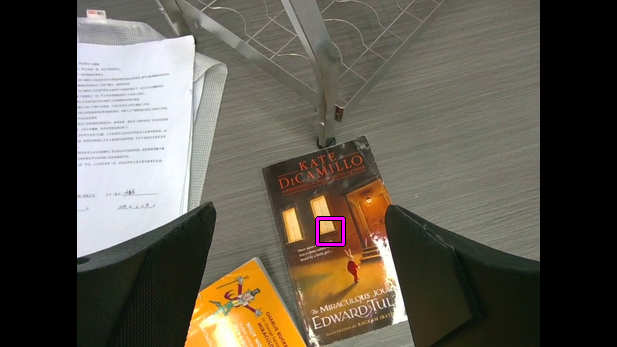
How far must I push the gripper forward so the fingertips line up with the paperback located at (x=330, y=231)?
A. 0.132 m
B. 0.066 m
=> B. 0.066 m
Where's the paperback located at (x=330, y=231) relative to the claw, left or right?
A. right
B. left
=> A. right
